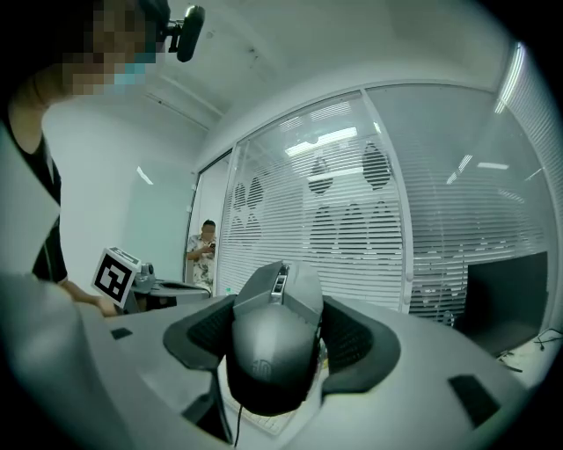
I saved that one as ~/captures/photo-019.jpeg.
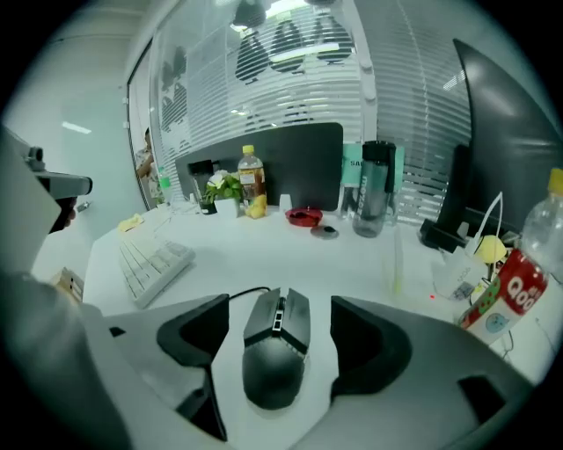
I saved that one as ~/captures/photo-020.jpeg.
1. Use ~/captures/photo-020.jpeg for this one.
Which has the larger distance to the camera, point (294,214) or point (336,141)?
point (294,214)
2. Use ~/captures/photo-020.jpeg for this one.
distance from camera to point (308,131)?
292 mm
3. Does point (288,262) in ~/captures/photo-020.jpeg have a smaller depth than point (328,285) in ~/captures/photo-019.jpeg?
yes
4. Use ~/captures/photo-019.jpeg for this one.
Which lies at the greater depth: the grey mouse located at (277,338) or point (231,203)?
point (231,203)
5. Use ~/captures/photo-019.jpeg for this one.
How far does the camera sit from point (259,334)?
68 mm
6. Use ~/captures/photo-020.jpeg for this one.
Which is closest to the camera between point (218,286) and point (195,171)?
point (218,286)
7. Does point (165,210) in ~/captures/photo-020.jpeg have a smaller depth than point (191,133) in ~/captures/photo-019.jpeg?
yes
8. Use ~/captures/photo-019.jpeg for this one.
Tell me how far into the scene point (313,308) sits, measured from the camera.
79 mm
